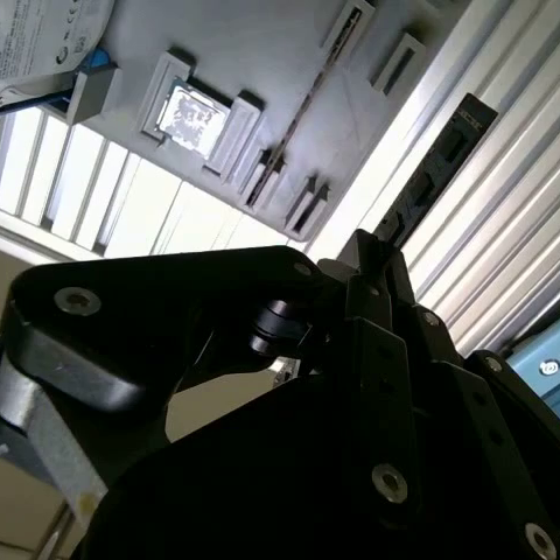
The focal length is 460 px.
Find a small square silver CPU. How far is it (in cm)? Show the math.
Position in the image: (191, 117)
Edge pixels: (178, 143), (204, 95)
Apparent size = √((204 - 178)² + (143 - 95)²) = 55 px
Real size ≈ 3.5 cm
Depth = focal length × real size / apparent size = 460 × 3.5 / 55 = 29.3 cm
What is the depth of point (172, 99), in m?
0.283
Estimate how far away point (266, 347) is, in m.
0.102
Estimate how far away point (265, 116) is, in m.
0.299
